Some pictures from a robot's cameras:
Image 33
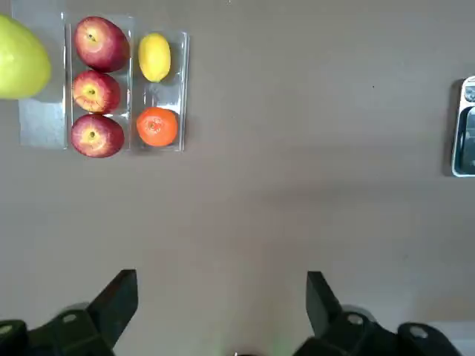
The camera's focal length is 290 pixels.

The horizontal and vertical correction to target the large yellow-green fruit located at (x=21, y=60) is 290 millimetres left and 185 millimetres up.
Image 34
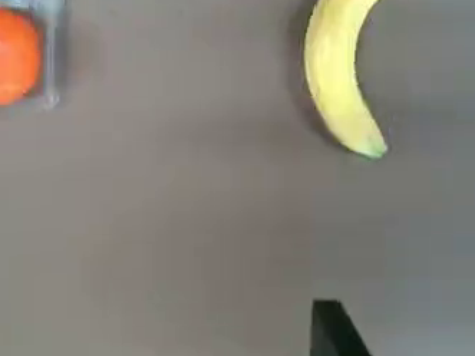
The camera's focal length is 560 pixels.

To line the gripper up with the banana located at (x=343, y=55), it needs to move 135 millimetres right.
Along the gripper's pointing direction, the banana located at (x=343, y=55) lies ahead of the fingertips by 306 millimetres.
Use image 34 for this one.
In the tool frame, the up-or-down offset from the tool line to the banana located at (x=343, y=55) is 71 millimetres up.
